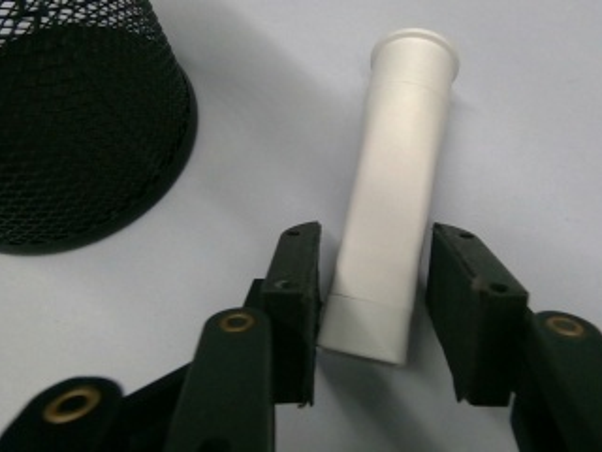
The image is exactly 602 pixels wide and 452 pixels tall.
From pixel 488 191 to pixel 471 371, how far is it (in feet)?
0.23

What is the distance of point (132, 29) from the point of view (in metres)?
0.10

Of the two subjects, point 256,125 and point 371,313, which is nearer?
point 371,313

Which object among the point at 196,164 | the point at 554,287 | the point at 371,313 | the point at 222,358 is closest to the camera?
the point at 222,358

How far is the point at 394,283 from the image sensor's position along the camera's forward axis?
82mm

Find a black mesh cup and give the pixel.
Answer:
(49,132)

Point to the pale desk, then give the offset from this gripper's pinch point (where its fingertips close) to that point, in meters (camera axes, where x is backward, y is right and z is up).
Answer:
(595, 142), offset (-0.011, 0.076, 0.033)

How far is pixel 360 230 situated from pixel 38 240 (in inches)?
3.45

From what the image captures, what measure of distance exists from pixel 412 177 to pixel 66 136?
76mm

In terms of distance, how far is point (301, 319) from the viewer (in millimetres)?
68

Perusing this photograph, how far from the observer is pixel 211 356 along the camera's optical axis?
0.193 ft

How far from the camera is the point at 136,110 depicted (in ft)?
0.34

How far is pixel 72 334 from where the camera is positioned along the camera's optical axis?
112mm

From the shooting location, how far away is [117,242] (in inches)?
4.75

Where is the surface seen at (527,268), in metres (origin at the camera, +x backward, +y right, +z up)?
(-0.109, 0.064, -0.012)

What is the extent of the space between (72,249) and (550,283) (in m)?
0.13

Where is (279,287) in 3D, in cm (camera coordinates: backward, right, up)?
(-6.9, -0.3, -1.0)

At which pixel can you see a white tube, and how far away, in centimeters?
(388, 189), 8.8 centimeters

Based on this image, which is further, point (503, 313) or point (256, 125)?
point (256, 125)

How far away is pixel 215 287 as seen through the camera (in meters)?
0.11
